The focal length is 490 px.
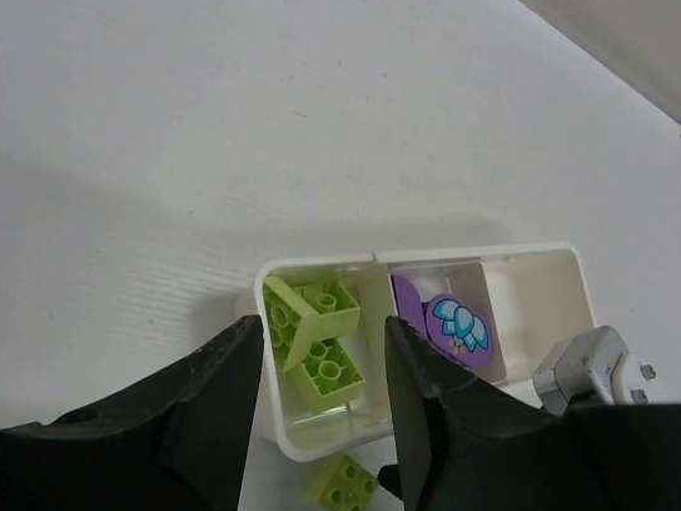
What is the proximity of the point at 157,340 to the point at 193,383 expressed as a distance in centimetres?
18.9

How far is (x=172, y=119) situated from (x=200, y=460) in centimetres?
25.8

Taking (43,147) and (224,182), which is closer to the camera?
(43,147)

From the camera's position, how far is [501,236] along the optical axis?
0.434 metres

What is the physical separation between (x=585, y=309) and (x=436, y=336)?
0.458 feet

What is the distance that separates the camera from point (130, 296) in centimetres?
26.3

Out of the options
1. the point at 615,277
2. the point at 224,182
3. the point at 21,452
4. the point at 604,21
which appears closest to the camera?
the point at 21,452

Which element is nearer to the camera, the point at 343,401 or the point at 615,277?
the point at 343,401

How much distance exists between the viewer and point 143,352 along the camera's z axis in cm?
25.8

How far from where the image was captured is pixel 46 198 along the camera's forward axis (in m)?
0.254

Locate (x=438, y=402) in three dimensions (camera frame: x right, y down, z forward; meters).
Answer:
(0.016, 0.025, 0.081)

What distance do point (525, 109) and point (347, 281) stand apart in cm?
31.8

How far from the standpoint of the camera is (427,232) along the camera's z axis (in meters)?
0.388

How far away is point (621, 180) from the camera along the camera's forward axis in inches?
22.65

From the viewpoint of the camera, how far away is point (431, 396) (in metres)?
0.085

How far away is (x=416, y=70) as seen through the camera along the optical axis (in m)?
0.430

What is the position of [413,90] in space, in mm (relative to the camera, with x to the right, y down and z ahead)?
(63, -141, 422)

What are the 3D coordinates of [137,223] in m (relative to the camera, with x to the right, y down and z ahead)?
(-0.113, -0.018, 0.274)

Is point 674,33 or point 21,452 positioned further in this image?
point 674,33

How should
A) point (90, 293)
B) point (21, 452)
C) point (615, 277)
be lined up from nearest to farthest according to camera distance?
point (21, 452) → point (90, 293) → point (615, 277)

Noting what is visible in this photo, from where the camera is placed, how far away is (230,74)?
33.1cm

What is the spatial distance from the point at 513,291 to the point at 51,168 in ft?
1.142

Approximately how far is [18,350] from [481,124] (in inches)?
15.76
